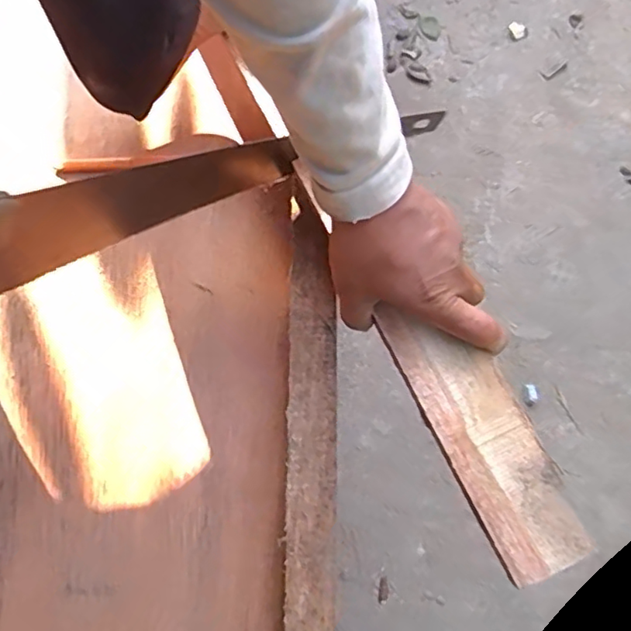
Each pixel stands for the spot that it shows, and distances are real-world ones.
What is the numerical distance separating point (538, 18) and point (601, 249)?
1.635 feet

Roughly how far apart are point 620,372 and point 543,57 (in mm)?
636

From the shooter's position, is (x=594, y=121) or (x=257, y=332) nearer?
(x=257, y=332)

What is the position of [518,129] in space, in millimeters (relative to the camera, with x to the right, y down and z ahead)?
(400, -365, 1138)

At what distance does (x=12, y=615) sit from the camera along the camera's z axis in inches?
17.46

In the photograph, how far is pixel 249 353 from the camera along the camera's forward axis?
0.50 m

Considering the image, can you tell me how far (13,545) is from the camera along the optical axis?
45.5 centimetres

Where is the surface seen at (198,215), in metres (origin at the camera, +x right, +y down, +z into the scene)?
(-0.109, -0.093, 0.537)

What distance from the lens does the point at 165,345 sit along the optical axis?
19.89 inches

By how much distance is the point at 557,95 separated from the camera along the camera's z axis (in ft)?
3.77

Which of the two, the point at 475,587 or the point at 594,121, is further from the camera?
the point at 594,121

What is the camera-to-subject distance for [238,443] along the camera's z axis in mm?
483

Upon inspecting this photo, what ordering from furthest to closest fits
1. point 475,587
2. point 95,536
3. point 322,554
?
1. point 475,587
2. point 95,536
3. point 322,554

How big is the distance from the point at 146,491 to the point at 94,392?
0.10m

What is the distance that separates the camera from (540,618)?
0.89 metres

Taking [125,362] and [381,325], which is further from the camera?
[125,362]

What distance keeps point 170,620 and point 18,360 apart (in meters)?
0.25

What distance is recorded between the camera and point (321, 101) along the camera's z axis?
30.5 centimetres

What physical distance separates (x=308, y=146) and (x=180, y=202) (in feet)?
0.44

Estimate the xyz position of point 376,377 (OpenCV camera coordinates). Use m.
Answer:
(0.106, 0.107, 1.008)

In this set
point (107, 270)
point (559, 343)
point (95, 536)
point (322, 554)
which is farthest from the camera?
point (559, 343)

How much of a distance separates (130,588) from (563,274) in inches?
35.63

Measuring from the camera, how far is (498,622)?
0.90 metres
